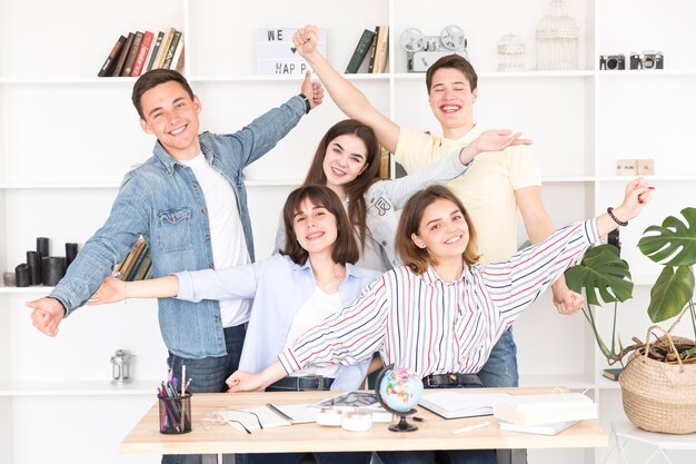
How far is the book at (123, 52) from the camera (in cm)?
419.5
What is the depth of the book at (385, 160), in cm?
411.3
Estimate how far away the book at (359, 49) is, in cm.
419.9
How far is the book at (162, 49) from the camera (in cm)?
420.3
